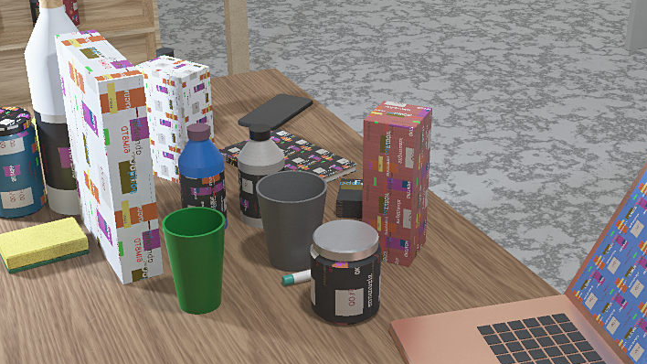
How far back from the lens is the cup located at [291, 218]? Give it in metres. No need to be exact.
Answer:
approximately 1.1 meters
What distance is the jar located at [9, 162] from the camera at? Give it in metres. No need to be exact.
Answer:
approximately 1.3 meters
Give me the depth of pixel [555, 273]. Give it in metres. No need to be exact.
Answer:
approximately 2.4 meters
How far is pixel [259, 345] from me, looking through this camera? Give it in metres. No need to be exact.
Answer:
approximately 1.1 meters
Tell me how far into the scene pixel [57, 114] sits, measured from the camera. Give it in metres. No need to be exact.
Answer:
approximately 1.3 meters
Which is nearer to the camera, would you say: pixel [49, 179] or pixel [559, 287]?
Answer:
pixel [49, 179]
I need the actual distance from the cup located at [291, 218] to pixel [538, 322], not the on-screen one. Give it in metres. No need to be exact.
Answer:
approximately 0.3 meters
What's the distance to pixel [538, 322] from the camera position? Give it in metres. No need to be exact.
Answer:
approximately 1.1 meters
